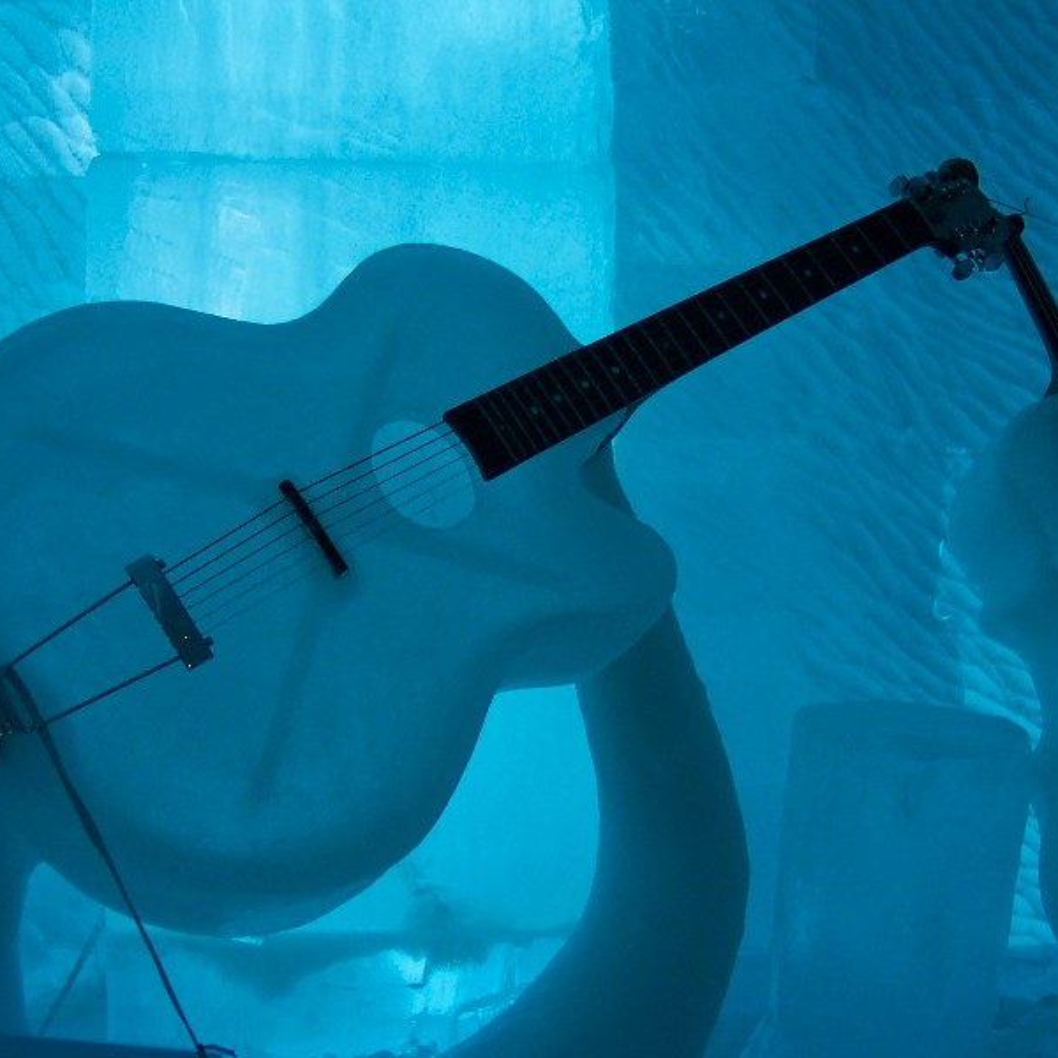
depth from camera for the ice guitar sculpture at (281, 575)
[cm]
It's roughly 140.5cm from the lens.
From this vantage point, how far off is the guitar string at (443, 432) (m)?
Close to 1.479m.
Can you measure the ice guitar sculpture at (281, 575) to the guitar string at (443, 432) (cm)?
approx 20.5cm
